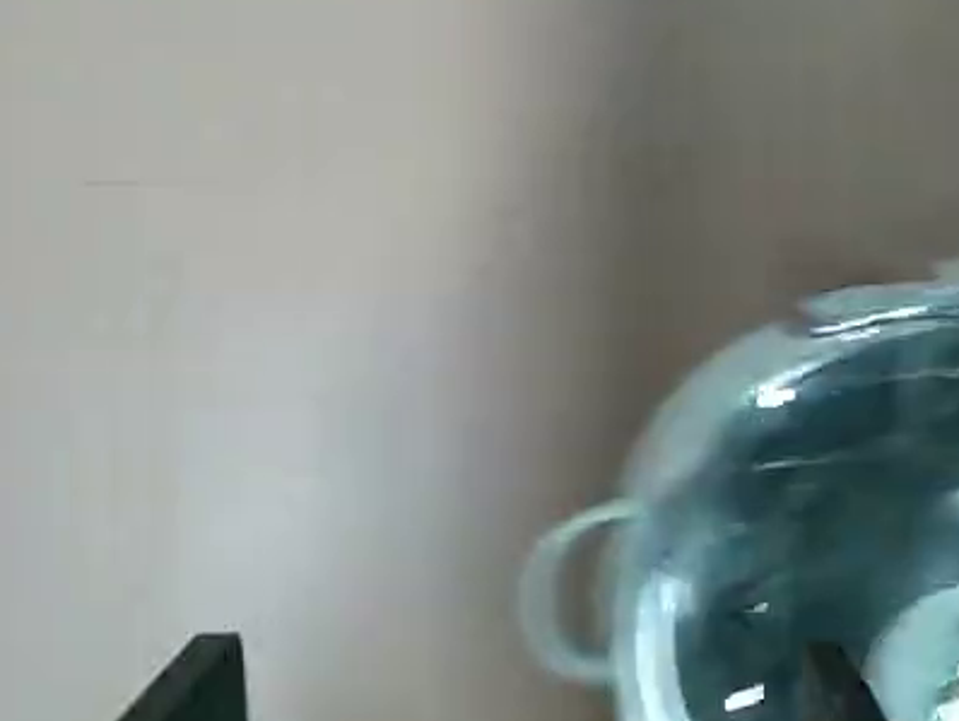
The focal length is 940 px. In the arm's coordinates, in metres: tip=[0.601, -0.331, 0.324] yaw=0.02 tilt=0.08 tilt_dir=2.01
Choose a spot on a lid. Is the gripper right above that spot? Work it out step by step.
Lid: pixel (912, 478)
Spot straight below the gripper: (589, 408)
Offset right in the picture ≈ 0.127 m
Offset up in the picture ≈ -0.013 m
Picture right, in the arm's axes = (cos(yaw), sin(yaw)) = (cos(0.02), sin(0.02)) = (1.000, 0.020)
Picture up, in the arm's axes = (-sin(yaw), cos(yaw)) = (-0.020, 1.000)
Move = offset right × picture right + offset up × picture up = 0.127 × (1.000, 0.020) + (-0.013) × (-0.020, 1.000) = (0.127, -0.010) m
Target = tip + move = (0.601, -0.331) + (0.127, -0.010) = (0.728, -0.341) m
Distance to move = √(0.127² + (-0.010)²) = 0.127 m
Lined up (within 0.02 m)? 0.127 ≥ 0.02, so no
